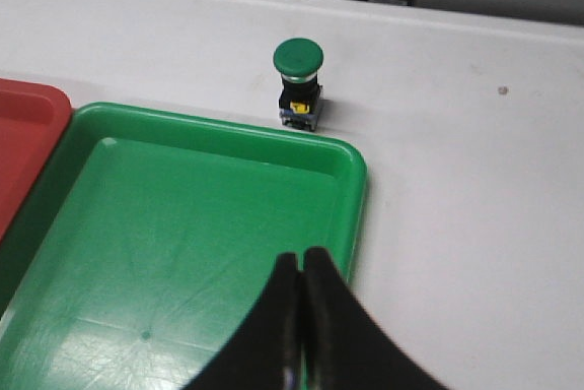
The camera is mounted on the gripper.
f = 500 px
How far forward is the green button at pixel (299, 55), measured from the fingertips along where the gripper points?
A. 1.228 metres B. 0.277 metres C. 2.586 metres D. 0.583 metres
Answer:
B. 0.277 metres
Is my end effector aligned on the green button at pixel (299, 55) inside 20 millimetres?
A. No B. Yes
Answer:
B. Yes
